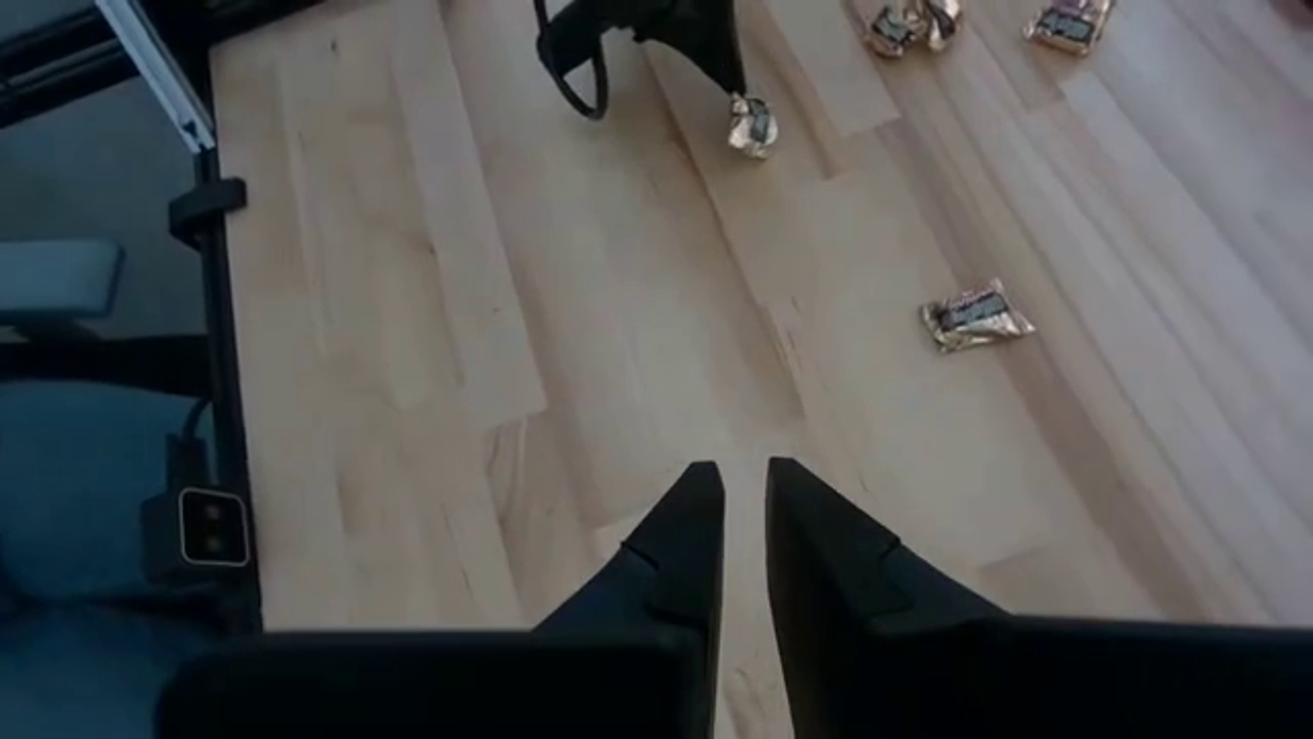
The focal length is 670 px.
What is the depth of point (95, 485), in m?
0.656
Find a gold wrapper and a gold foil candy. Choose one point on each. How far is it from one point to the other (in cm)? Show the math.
Gold wrapper: pixel (973, 319), depth ≈ 36.6 cm
Gold foil candy: pixel (753, 126), depth ≈ 42.9 cm
Offset in the image plane ≈ 17.1 cm
Depth offset = 42.9 - 36.6 = 6.3 cm
Straight-line distance = sqrt(offset in the image plane^2 + depth offset^2) = sqrt(17.1^2 + 6.3^2) = 18.2 cm
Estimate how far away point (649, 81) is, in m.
0.469
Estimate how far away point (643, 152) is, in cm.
45.0
